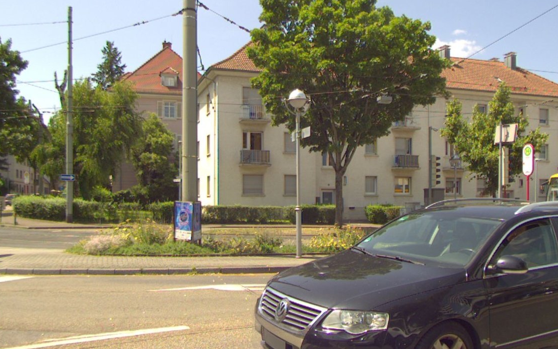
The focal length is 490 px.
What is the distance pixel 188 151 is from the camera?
11.6 metres

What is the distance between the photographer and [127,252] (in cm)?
1068

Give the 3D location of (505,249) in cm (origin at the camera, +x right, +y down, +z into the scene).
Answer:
(219, 70, 481)

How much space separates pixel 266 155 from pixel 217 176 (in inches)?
146

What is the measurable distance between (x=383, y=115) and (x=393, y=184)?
12646mm

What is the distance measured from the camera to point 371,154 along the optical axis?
37320 mm

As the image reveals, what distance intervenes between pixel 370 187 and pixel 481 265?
34.0m

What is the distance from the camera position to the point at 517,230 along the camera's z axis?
15.6 feet

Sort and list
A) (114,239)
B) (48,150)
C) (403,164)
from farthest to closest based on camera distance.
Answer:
(403,164), (48,150), (114,239)

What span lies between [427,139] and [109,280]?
34374 mm

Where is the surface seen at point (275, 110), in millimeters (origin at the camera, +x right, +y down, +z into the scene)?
(-204, -2789, 22355)

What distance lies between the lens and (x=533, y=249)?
463cm

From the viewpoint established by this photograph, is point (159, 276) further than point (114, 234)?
No

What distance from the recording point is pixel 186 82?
11703mm

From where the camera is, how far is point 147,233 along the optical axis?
1163cm

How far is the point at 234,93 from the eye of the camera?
111 ft

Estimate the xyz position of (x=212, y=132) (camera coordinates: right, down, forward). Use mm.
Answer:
(-4612, -2746, 33859)

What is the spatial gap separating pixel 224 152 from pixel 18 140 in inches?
1230

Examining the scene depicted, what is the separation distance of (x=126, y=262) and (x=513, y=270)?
7406 mm

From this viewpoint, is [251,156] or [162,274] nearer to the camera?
[162,274]

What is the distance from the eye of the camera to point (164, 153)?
45178mm

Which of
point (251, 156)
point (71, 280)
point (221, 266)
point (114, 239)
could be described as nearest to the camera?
point (71, 280)

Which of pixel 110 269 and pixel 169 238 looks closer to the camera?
pixel 110 269
